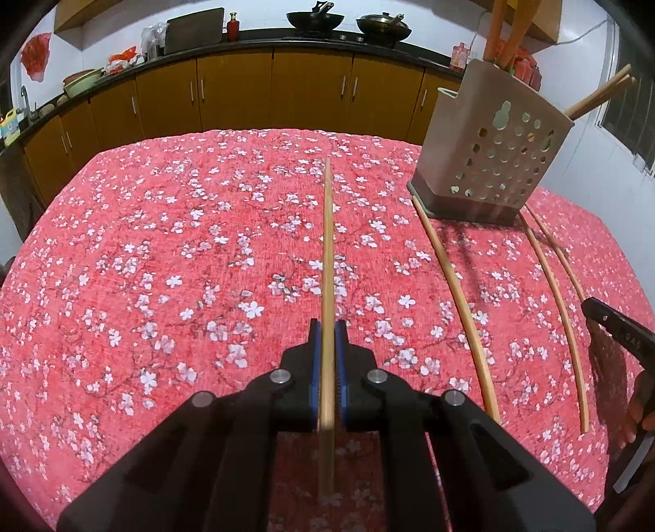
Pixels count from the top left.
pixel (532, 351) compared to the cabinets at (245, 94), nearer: Pixel (532, 351)
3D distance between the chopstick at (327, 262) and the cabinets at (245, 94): 1256 mm
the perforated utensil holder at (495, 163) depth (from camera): 162 mm
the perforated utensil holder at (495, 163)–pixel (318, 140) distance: 202 mm
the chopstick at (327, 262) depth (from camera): 149 mm
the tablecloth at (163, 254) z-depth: 150 mm
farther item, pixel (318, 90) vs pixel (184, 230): Pixel (318, 90)
